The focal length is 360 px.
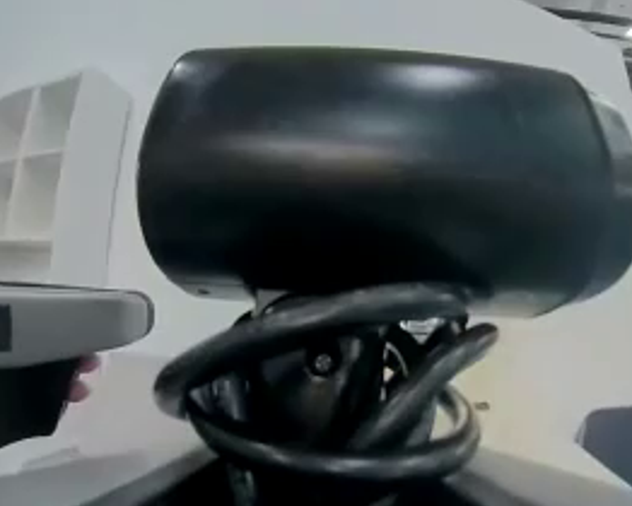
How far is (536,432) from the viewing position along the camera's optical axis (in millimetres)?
853

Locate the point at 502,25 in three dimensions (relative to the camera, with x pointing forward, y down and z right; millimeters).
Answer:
(1062, -783, 645)

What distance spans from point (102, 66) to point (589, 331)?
7.137 ft

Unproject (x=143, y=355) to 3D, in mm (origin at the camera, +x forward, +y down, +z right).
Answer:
(1164, 355, -594)

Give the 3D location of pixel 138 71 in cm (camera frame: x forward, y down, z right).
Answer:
(139.7, -79.5, -76.7)

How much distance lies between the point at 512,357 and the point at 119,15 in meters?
2.185

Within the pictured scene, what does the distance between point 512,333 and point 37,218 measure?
1.624 m

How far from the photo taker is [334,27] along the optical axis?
47.26 inches

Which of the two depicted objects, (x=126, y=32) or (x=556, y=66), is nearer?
(x=556, y=66)

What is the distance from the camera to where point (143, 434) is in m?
1.100

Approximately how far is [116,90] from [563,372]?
1.839 metres

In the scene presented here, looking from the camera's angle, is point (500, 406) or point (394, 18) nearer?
point (500, 406)

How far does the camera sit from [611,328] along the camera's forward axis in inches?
34.98

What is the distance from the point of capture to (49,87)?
46.75 inches

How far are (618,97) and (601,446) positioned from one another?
1.085 metres

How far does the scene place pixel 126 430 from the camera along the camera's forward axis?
1.115 metres

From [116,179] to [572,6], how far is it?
540.7cm

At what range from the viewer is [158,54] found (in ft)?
4.541

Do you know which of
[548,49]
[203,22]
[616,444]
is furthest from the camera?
[203,22]

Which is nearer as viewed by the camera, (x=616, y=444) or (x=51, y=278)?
(x=616, y=444)

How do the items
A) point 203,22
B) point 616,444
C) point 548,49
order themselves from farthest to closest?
point 203,22
point 548,49
point 616,444

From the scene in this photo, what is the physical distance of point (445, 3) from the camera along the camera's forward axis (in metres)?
1.117

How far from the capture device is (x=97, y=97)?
1.200 metres
